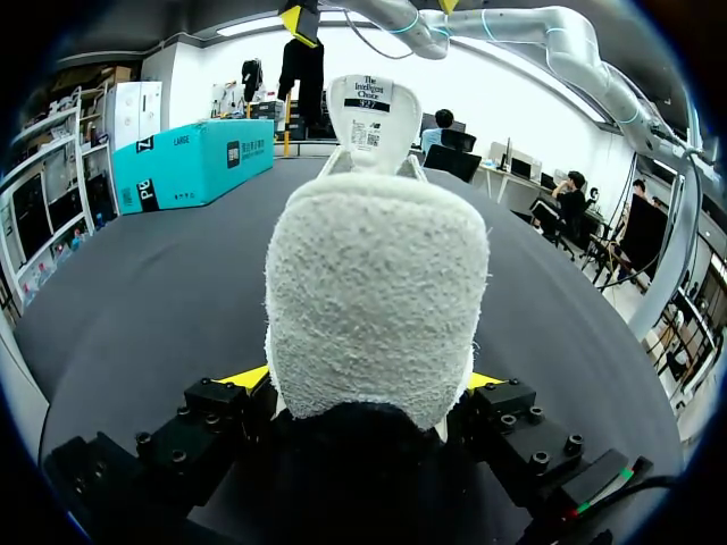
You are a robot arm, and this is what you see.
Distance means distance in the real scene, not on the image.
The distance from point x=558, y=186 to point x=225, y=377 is 396.9 cm.
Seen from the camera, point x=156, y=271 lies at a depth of 18.9 cm.
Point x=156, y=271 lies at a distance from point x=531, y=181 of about 378.1 cm.
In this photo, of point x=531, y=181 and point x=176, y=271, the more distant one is point x=531, y=181.
